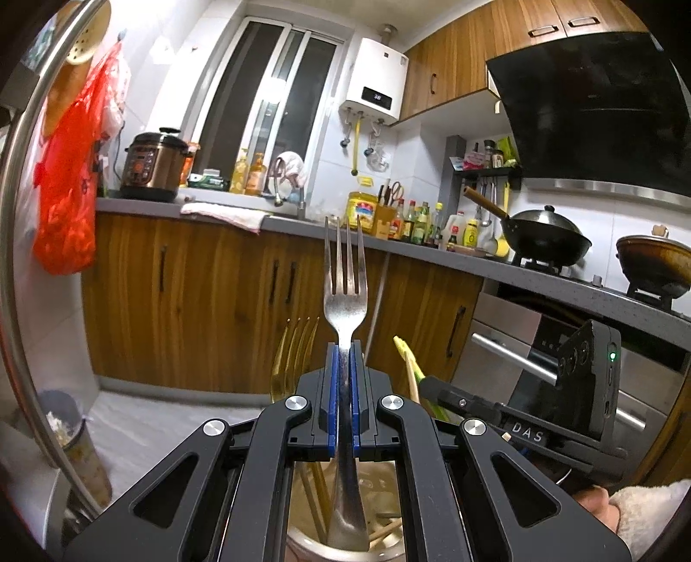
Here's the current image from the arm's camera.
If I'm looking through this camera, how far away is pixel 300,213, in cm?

about 129.4 cm

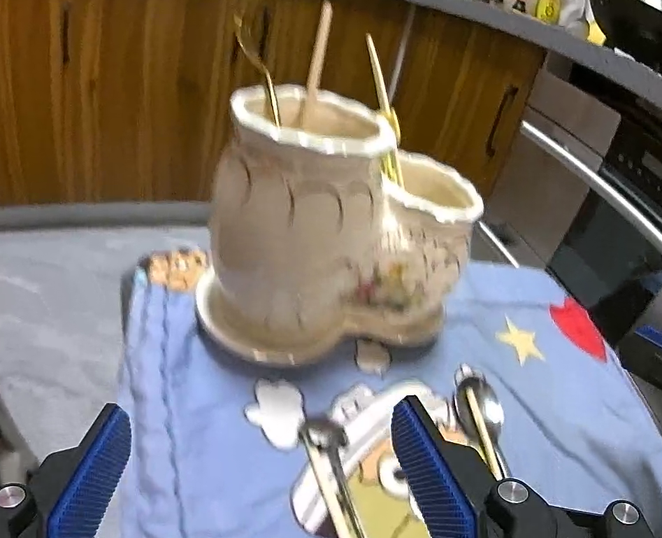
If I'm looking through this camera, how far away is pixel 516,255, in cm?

about 74.8 cm

